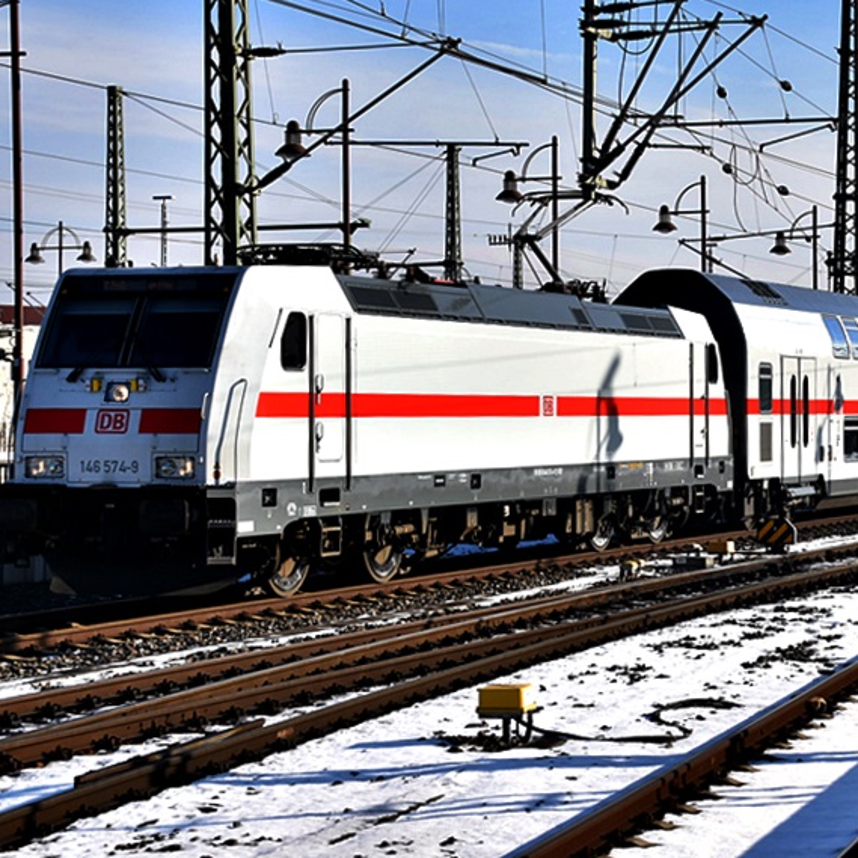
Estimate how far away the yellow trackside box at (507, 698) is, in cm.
1118.8
